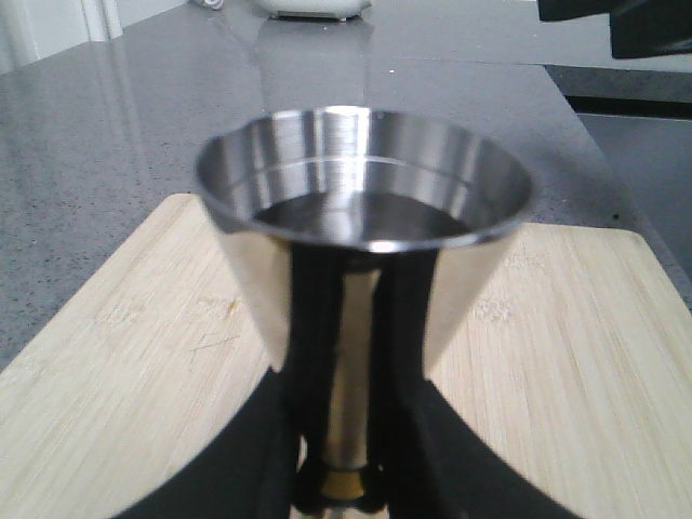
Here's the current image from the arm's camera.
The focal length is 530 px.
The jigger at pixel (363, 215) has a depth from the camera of 9 cm.
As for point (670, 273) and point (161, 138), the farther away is point (161, 138).
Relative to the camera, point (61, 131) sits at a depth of 47 cm.
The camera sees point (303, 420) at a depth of 9 cm.
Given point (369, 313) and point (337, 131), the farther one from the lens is point (337, 131).
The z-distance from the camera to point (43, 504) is 16 cm.
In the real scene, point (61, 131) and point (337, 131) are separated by 45 cm, point to point.
